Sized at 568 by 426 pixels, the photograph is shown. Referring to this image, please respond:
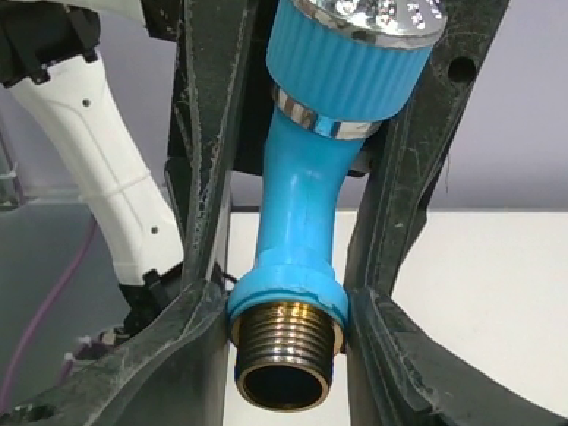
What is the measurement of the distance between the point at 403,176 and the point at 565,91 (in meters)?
0.720

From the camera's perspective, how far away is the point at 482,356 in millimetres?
675

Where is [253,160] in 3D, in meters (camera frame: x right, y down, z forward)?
(-0.010, -0.017, 0.208)

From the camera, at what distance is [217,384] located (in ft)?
0.380

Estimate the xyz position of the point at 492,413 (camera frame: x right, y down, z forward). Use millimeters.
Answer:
(24, 23, 72)

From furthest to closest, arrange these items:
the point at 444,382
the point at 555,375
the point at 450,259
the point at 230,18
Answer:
the point at 450,259
the point at 555,375
the point at 230,18
the point at 444,382

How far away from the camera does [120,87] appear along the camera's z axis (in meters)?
0.780

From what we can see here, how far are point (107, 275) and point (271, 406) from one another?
2.165 ft

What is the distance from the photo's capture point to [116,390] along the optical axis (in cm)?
8.2

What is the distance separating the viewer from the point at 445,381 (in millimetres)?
86

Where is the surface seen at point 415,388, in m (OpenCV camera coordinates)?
(0.017, 0.023, 0.083)

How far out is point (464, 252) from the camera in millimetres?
798

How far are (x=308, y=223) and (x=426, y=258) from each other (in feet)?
2.189

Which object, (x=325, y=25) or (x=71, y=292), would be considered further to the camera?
(x=71, y=292)

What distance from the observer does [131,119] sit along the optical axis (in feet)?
2.656

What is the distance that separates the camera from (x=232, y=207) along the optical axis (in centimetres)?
87.4

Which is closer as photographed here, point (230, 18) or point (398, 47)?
point (398, 47)

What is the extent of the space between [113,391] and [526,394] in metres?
0.642

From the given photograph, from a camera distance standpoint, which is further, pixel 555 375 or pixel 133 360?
pixel 555 375

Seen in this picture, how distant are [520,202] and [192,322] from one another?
88.0 centimetres

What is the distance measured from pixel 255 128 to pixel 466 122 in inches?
26.55

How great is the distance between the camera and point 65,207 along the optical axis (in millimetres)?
849

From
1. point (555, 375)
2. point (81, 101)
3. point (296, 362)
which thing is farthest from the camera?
point (555, 375)
